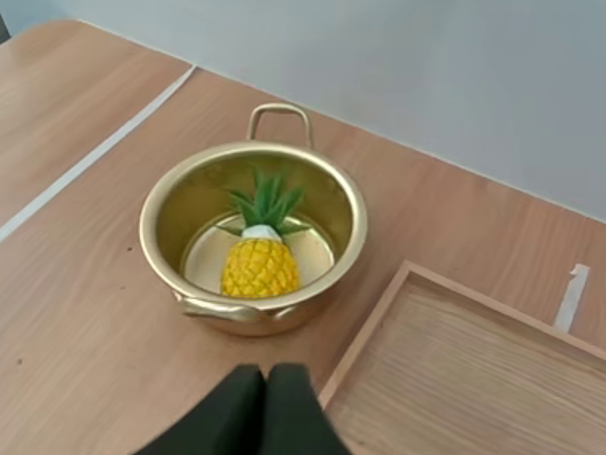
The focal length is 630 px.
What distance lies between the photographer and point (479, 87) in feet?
1.722

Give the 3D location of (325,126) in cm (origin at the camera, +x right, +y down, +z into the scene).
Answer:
(2.3, -10.3, 63.6)

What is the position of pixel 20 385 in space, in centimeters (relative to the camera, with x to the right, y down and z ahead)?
(-20.0, 11.2, 45.3)

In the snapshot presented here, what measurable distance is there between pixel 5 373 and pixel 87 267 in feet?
0.337

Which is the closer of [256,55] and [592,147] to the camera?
[592,147]

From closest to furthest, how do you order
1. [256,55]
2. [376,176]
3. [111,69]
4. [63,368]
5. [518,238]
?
1. [63,368]
2. [518,238]
3. [376,176]
4. [256,55]
5. [111,69]

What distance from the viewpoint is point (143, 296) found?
1.646 ft

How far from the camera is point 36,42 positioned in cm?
73.2

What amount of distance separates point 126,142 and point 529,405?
437 millimetres

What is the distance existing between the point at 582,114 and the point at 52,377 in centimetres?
45.2

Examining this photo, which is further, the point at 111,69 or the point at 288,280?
the point at 111,69

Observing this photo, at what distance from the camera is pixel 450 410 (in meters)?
0.427

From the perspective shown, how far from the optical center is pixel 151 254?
0.437 metres

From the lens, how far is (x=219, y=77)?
0.688m

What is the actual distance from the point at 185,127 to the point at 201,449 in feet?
1.902

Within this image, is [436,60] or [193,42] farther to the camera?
[193,42]

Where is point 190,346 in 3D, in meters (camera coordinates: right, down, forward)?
(-0.084, 0.089, 0.473)

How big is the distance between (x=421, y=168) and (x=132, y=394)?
1.079ft

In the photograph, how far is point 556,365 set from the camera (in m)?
0.447

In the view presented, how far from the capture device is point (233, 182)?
52.7cm

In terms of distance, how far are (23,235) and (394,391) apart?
13.36 inches

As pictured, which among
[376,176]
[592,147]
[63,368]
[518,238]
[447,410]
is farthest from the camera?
[376,176]

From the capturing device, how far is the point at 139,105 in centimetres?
65.8
